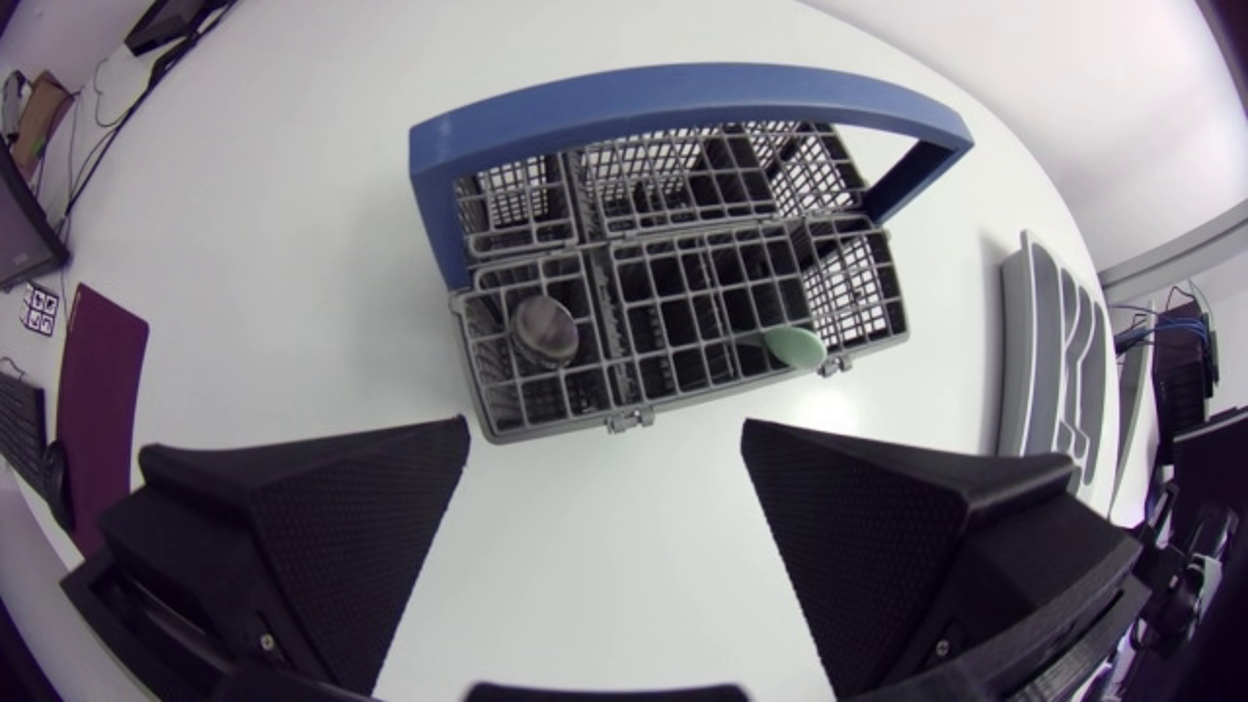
Is the metal spoon's width under 6cm? Answer yes or no.
=> yes
I want the one farther from the camera, the blue handle or the basket.
=> the basket
